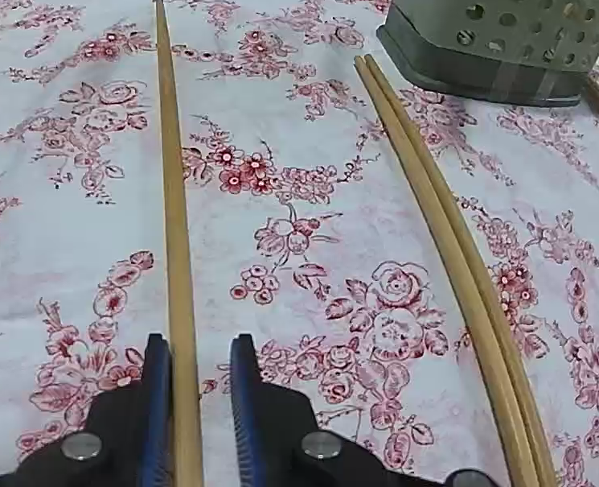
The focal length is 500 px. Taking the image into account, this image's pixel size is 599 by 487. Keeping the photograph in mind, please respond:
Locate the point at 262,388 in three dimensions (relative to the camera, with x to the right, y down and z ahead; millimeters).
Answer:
(-7, 30, 99)

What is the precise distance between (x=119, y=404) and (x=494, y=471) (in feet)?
0.341

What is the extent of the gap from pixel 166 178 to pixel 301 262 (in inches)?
2.20

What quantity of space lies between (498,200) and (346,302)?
87mm

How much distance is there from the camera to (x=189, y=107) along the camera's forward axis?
0.637ft

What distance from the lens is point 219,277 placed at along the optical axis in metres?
0.147

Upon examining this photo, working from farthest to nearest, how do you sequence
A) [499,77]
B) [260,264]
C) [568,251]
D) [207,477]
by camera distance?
1. [499,77]
2. [568,251]
3. [260,264]
4. [207,477]

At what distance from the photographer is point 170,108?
0.192 meters

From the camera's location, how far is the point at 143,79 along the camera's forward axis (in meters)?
0.202

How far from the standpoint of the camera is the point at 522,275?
0.169 metres

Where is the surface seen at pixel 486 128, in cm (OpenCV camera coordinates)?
(9.2, -5.4, 22.3)

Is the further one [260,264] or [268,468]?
[260,264]

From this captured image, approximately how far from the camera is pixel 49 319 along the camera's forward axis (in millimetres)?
127

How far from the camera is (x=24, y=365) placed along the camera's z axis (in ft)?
0.382

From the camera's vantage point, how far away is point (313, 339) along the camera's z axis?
140 millimetres

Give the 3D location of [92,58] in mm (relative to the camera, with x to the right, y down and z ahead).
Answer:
(-95, -88, 206)

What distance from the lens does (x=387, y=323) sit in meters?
0.147

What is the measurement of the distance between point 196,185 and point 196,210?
1.2 centimetres

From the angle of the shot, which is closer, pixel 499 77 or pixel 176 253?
pixel 176 253

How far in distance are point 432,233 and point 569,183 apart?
3.68 inches

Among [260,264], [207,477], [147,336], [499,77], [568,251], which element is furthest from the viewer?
[499,77]

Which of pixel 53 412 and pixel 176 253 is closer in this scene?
pixel 53 412

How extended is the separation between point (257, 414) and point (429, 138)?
0.155 meters
